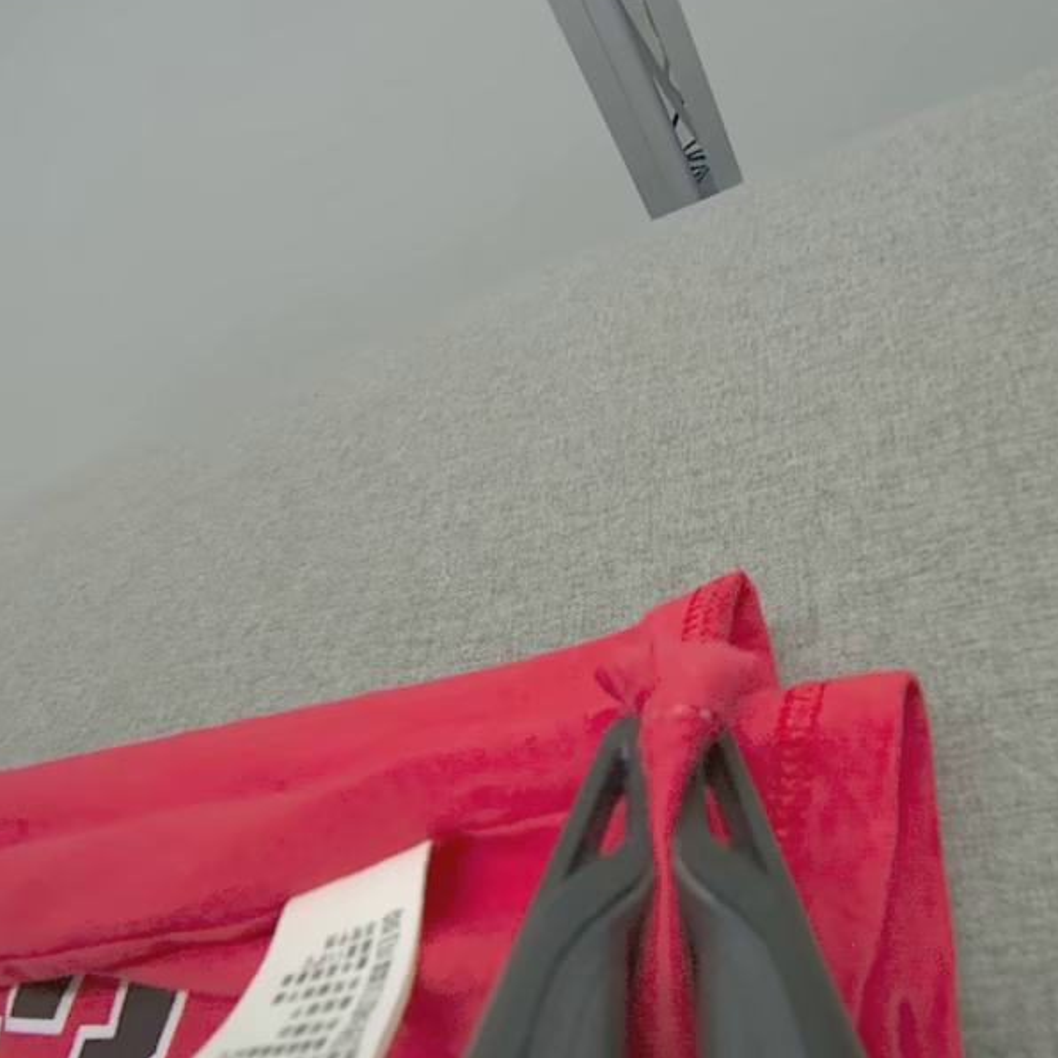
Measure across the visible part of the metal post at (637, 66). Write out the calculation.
Physical span: about 6.6 cm
Opposite edges: (592, 88), (693, 40)
Apparent span = sqrt((693 - 592)^2 + (88 - 40)^2) = 112 px
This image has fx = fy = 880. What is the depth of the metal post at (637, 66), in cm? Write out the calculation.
Distance from the camera = focal length * physical span / apparent span = 880 * 6.6 / 112 = 51.9 cm
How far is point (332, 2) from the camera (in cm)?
51.7
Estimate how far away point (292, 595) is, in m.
0.252
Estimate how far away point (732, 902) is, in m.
0.075
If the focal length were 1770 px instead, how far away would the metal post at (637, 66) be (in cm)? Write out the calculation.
Distance from the camera = focal length * physical span / apparent span = 1770 * 6.6 / 112 = 104.3 cm
